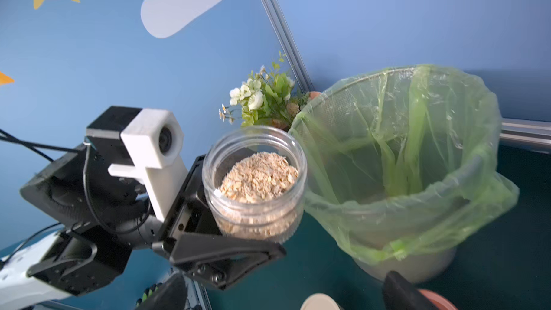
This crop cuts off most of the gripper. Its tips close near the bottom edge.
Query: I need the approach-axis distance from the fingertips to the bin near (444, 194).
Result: 3.6 inches
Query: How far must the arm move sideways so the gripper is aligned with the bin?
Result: Right: 5.7 inches
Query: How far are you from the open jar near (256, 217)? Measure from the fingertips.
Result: 2.1 inches
